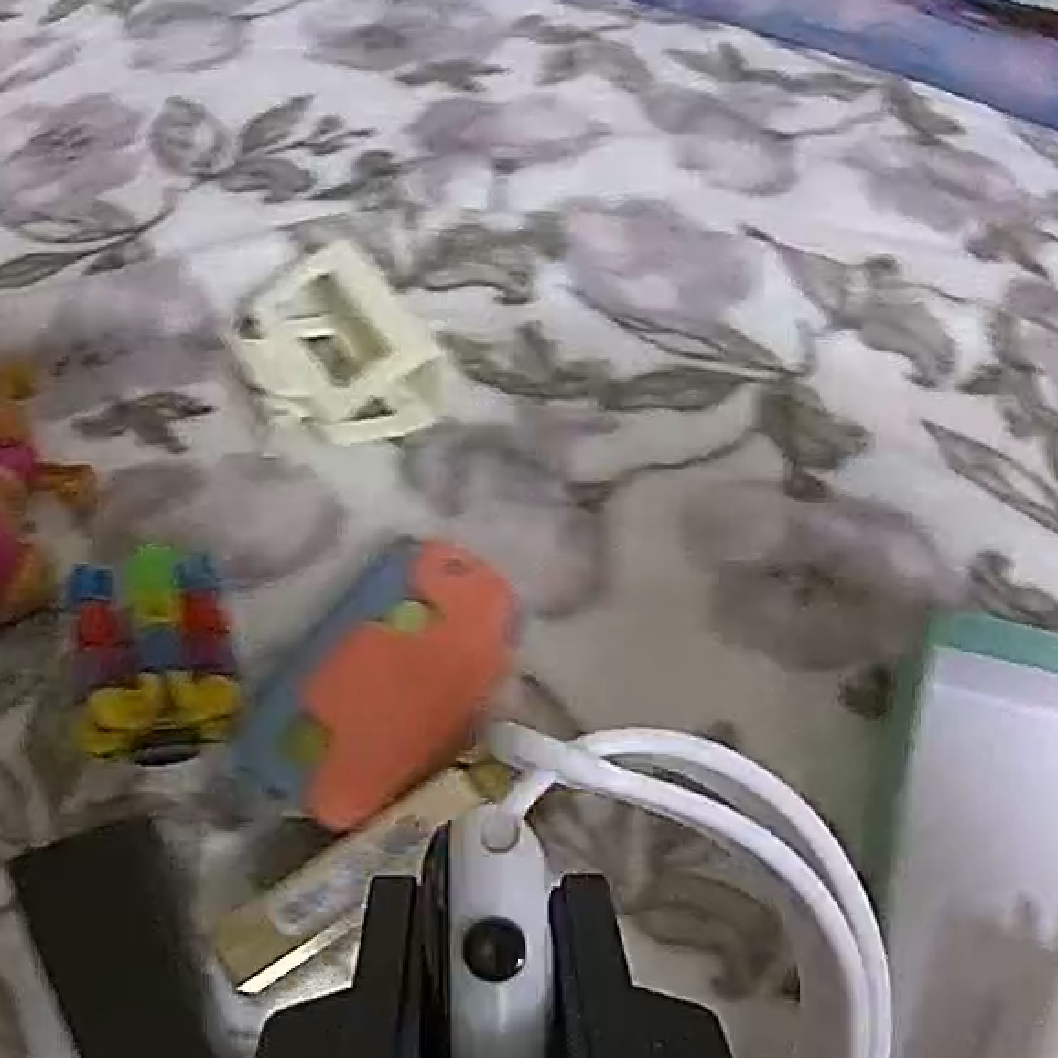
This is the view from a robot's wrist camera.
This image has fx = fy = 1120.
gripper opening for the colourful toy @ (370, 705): 1.6 inches
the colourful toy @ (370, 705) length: 2.8 inches
